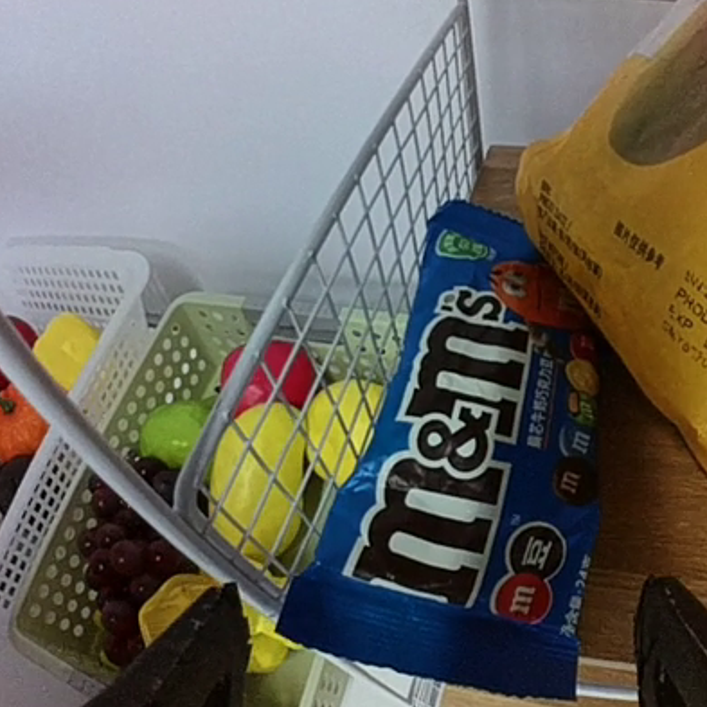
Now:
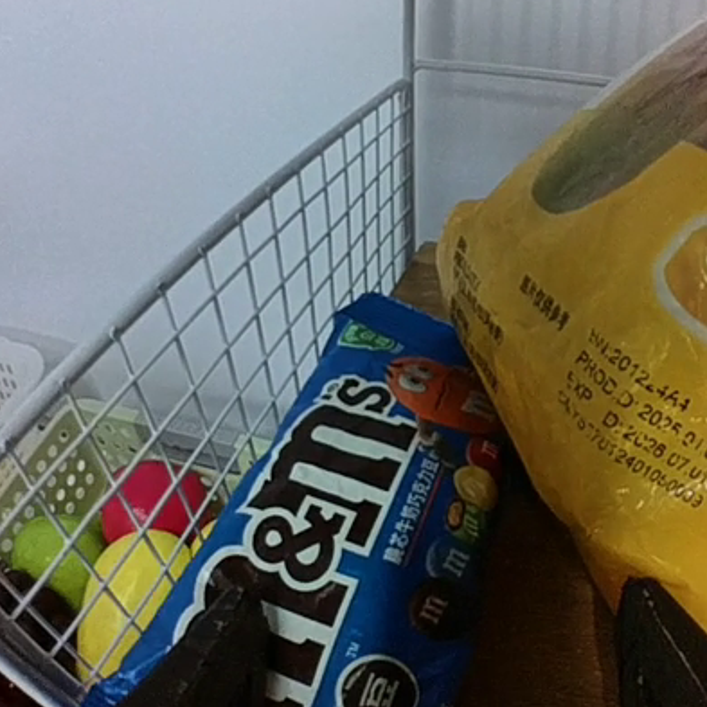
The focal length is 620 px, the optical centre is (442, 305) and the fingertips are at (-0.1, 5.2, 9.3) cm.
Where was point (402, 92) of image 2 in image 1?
[460, 19]
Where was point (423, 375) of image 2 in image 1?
[520, 280]
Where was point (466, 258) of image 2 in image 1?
[552, 199]
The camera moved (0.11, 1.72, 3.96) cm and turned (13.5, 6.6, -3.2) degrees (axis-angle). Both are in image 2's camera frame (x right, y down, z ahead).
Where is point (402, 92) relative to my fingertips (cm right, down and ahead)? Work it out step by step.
Match in image 1: (460, 19)
Lens distortion: too large to triangulate
Depth ~ 28.1 cm
Right of the camera ~ -1.9 cm
Down from the camera ~ -10.1 cm
Offset = (right, down, depth) - fingertips = (-1.9, -10.1, 28.1) - (-0.1, 5.2, 9.3) = (-1.8, -15.3, 18.8) cm
Between the fingers? no
